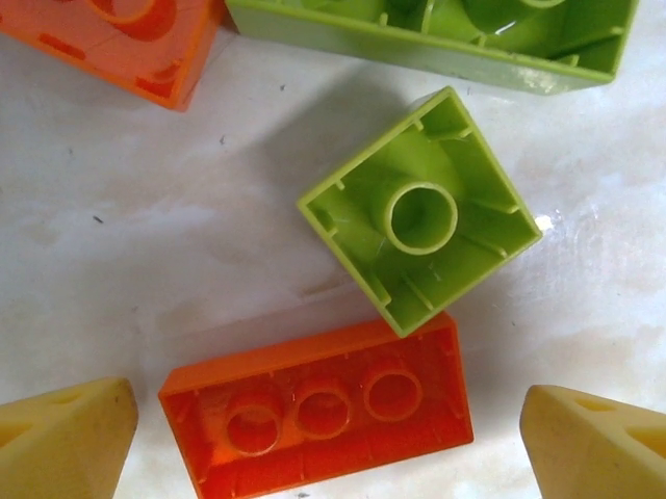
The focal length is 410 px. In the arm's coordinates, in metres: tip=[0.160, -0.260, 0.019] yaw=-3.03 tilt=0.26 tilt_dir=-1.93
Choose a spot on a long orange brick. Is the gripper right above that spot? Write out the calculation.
Long orange brick: pixel (317, 411)
Going straight down, the gripper lands at: (329, 402)
Error right in the image ≈ -0.002 m
Error up in the image ≈ -0.002 m
Image right, in the arm's axes = (cos(yaw), sin(yaw)) = (cos(-3.03), sin(-3.03)) = (-0.994, -0.111)
Image up, in the arm's axes = (-sin(yaw), cos(yaw)) = (0.111, -0.994)
Move = error right × image right + error up × image up = -0.002 × (-0.994, -0.111) + (-0.002) × (0.111, -0.994) = (0.002, 0.002) m
New position = tip + move = (0.160, -0.260) + (0.002, 0.002) = (0.162, -0.258) m
Length of the move = √(0.002² + 0.002²) = 0.003 m
Lined up (within 0.02 m)? 0.003 < 0.02, so yes
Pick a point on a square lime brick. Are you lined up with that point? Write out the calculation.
Square lime brick: pixel (421, 224)
Going straight down, the gripper lands at: (329, 402)
Error right in the image ≈ 0.018 m
Error up in the image ≈ 0.042 m
Image right, in the arm's axes = (cos(yaw), sin(yaw)) = (cos(-3.03), sin(-3.03)) = (-0.994, -0.111)
Image up, in the arm's axes = (-sin(yaw), cos(yaw)) = (0.111, -0.994)
Move = error right × image right + error up × image up = 0.018 × (-0.994, -0.111) + 0.042 × (0.111, -0.994) = (-0.013, -0.044) m
New position = tip + move = (0.160, -0.260) + (-0.013, -0.044) = (0.147, -0.304) m
Length of the move = √((-0.013)² + (-0.044)²) = 0.046 m
Lined up (within 0.02 m)? 0.046 ≥ 0.02, so no
